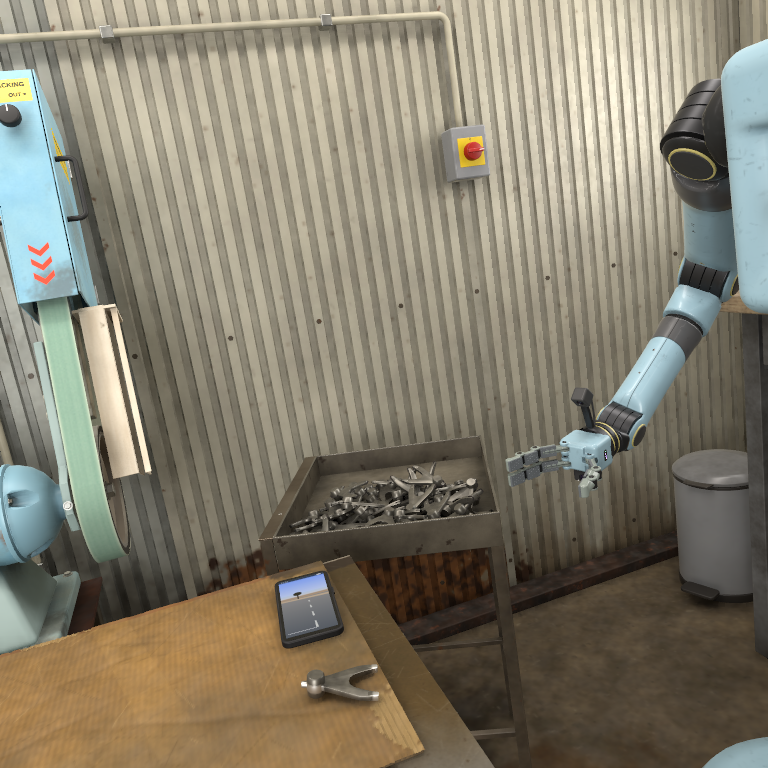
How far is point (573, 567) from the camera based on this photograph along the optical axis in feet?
6.813

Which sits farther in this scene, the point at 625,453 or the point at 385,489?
the point at 625,453

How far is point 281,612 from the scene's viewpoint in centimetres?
87.3

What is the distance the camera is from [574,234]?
1.922 m

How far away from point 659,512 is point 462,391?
0.855 m

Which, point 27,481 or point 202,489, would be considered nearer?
point 27,481

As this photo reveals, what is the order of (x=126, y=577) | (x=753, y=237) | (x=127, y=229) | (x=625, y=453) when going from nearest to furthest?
(x=753, y=237) < (x=127, y=229) < (x=126, y=577) < (x=625, y=453)

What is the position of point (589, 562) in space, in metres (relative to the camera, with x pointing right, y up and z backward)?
(0.656, -0.570, -2.091)

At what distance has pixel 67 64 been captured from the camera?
1.441m

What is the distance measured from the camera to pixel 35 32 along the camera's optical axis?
4.567 feet

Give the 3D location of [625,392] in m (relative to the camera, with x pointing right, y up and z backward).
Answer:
(0.411, -0.014, -1.116)

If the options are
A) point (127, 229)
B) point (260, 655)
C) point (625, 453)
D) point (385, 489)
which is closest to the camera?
point (260, 655)

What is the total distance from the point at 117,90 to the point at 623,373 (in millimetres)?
1593

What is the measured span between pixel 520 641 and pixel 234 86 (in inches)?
63.65

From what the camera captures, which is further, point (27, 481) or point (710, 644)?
point (710, 644)

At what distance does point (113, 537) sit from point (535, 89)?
5.103ft

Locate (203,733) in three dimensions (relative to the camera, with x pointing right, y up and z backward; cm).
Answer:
(-18.8, -36.4, -68.3)

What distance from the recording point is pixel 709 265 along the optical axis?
1.072 m

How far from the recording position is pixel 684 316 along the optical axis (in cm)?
112.6

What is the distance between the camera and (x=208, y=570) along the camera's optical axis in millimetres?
1715

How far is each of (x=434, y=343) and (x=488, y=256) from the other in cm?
28.9

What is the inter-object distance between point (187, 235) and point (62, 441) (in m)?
0.604

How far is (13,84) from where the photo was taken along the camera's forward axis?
1.199 m
